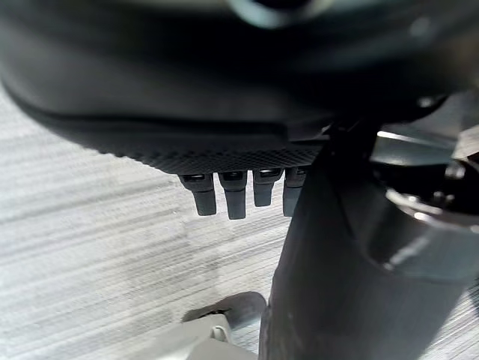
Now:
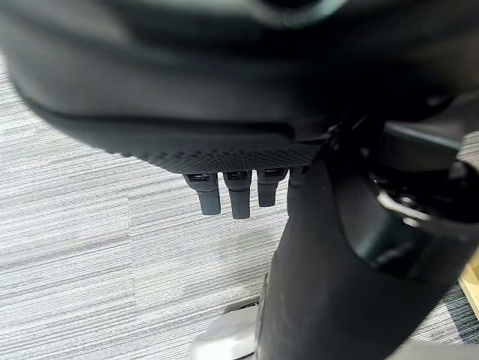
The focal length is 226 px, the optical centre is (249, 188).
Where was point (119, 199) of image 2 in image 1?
hidden
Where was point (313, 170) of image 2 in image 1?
on the gripper
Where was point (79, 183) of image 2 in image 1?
hidden
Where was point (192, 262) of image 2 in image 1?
hidden
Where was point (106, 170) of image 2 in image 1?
hidden
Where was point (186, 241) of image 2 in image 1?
hidden
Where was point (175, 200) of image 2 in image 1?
hidden
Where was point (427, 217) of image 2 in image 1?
on the gripper
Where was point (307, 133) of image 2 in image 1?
on the gripper
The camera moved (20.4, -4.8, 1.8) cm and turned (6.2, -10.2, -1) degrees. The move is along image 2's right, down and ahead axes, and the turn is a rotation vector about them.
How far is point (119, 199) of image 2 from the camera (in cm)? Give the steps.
Same point in image 1: hidden, so can't triangulate
Depth by eye ≈ 53.9 cm
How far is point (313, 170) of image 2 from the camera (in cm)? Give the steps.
Same point in image 1: it moves with the camera, so can't triangulate
Depth by eye ≈ 6.8 cm
